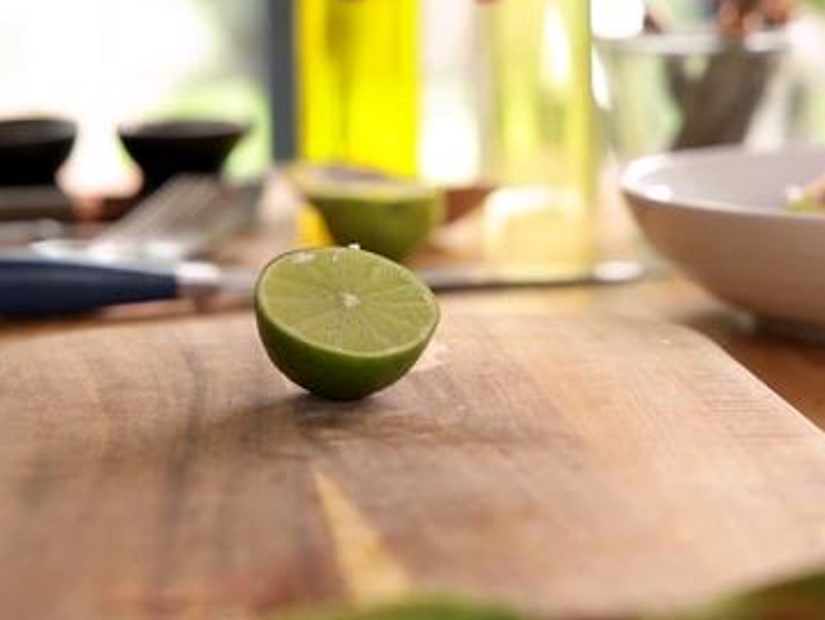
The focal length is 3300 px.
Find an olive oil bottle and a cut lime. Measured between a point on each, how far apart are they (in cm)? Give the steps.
Olive oil bottle: at (539, 109), depth ≈ 136.5 cm
Cut lime: at (343, 320), depth ≈ 90.9 cm
Offset in the image plane ≈ 9.9 cm
Depth offset = 136.5 − 90.9 = 45.6 cm
Straight-line distance = √(offset in the image plane² + depth offset²) = √(9.9² + 45.6²) = 46.7 cm
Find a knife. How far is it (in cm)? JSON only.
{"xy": [128, 281], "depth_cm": 113.2}
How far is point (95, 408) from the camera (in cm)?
89.9
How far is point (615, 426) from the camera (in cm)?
86.7
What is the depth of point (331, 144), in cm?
138.4
